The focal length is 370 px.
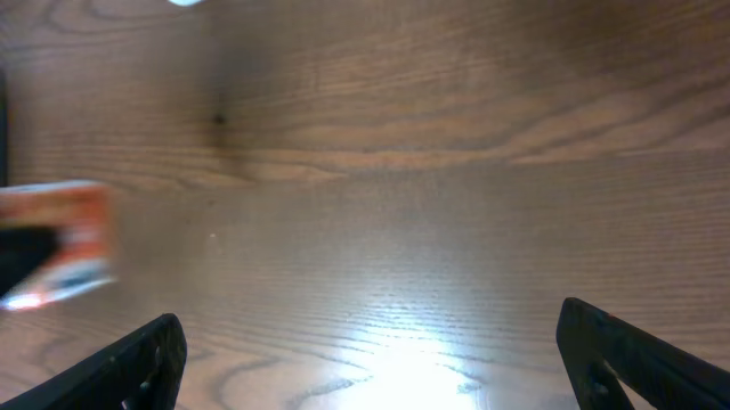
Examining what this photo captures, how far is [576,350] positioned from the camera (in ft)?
0.284

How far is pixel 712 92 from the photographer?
9.87 inches

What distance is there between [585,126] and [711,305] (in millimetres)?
148

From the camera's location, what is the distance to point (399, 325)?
32.6 cm

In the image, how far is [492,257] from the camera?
0.300m

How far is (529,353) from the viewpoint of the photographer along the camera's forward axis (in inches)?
11.38

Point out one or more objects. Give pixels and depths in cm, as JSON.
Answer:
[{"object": "packet", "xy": [63, 246], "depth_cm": 23.0}]

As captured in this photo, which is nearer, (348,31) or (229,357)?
(348,31)

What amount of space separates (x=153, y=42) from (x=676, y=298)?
0.559m

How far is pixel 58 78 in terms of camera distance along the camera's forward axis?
489mm

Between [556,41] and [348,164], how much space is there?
0.640 ft

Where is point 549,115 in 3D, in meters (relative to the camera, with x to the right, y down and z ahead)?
(0.146, -0.068, 0.286)

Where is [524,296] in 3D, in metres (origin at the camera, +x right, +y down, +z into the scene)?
(0.128, 0.074, 0.291)

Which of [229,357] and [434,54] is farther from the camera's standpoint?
[229,357]

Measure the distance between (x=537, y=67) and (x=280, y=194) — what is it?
25.3 centimetres

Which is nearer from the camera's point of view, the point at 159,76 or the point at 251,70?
the point at 251,70

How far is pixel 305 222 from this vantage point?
0.359 metres

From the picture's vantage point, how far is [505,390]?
11.63 inches
